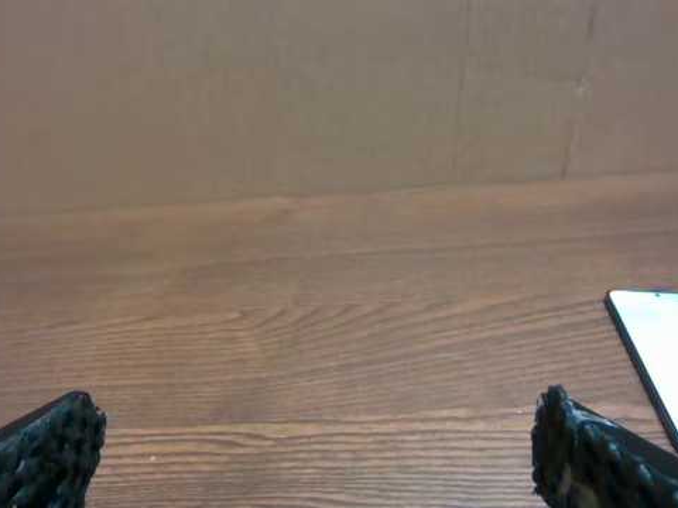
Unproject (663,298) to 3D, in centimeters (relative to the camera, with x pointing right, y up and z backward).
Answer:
(25.1, -3.5, -36.1)

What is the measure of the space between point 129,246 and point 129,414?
26.0cm

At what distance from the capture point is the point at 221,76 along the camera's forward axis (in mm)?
551

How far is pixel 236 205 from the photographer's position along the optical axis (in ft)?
1.943

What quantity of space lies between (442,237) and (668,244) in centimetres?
20.9

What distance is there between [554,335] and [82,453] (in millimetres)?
333

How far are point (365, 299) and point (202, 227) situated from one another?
9.62 inches

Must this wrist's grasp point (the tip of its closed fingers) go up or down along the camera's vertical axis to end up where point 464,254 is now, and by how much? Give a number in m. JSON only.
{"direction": "up", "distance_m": 0.033}

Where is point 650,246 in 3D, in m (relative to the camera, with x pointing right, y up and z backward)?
(0.295, 0.007, -0.441)

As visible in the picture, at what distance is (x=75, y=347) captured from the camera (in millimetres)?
369

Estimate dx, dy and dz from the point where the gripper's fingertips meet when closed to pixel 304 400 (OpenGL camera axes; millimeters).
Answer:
(-19, -64, -213)

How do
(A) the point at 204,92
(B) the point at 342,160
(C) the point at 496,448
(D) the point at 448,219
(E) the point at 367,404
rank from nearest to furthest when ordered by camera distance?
(C) the point at 496,448 → (E) the point at 367,404 → (D) the point at 448,219 → (A) the point at 204,92 → (B) the point at 342,160

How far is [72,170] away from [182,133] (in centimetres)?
16.4

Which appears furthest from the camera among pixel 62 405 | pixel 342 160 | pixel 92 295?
pixel 342 160

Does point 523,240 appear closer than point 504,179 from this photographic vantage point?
Yes

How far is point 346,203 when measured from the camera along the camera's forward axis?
1.871ft

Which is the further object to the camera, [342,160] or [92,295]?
[342,160]

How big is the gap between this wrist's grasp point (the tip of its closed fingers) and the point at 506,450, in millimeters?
214

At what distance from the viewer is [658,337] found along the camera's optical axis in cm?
32.5

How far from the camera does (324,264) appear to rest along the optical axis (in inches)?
17.82

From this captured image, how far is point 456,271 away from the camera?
1.394 ft

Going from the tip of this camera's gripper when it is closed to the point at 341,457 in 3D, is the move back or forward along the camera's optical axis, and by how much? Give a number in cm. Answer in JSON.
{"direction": "forward", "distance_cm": 17.4}

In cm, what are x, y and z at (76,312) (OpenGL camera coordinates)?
(-24.1, -5.4, -41.2)

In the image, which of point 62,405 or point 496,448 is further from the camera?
point 496,448

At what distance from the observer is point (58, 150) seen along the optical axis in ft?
1.932

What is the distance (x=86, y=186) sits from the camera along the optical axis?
615 millimetres

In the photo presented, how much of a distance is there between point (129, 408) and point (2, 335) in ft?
0.577
